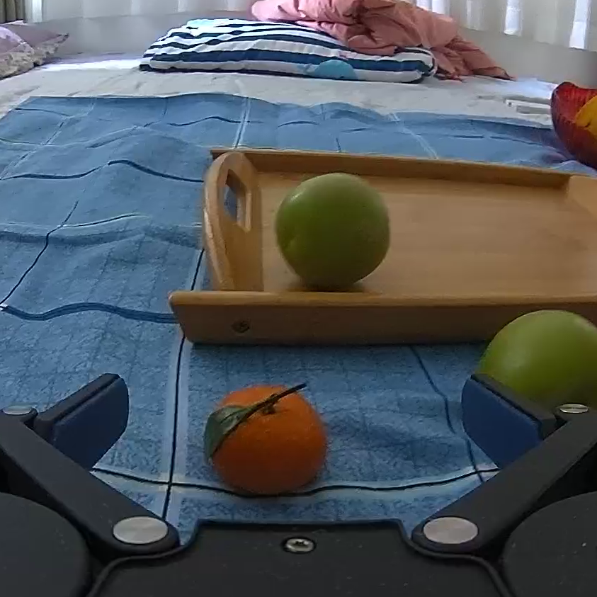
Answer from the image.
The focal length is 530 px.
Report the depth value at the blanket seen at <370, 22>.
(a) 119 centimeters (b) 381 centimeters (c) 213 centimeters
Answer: a
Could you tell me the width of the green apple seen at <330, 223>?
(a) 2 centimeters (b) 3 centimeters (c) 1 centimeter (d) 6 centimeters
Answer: d
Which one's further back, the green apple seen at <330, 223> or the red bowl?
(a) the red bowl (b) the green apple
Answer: a
